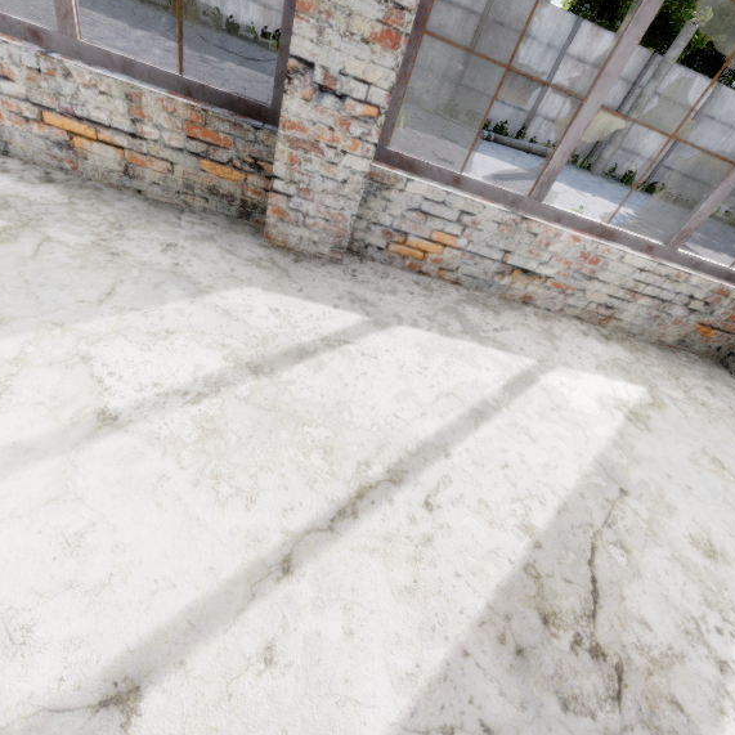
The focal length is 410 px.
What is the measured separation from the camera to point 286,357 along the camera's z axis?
7.60 ft

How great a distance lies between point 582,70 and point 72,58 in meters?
17.4

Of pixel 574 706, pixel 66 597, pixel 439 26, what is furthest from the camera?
pixel 439 26

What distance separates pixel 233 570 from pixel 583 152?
64.7 ft

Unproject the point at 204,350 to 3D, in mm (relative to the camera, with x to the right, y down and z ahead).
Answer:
(-857, -85, 2169)

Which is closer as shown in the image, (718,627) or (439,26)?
(718,627)

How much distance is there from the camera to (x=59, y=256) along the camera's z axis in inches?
92.0

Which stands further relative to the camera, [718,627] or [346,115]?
[346,115]

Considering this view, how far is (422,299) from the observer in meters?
3.21

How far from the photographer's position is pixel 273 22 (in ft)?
45.3

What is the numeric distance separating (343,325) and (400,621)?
1.71 m

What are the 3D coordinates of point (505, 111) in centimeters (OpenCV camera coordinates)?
(512, -949, 1546)

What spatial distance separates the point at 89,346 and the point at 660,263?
4.05 m

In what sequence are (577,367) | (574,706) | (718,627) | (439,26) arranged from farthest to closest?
(439,26) → (577,367) → (718,627) → (574,706)

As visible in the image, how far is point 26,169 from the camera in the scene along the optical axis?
2827 millimetres

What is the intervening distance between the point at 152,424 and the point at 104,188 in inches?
83.2

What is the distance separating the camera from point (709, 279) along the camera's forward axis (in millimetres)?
3474

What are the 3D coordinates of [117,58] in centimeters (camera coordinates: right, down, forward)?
(-153, -189, 258)

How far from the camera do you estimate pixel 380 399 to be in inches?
90.8

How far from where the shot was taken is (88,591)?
1.31m

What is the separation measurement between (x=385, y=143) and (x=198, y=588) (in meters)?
2.83

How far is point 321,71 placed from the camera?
2.35m

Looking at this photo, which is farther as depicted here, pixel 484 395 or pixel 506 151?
pixel 506 151
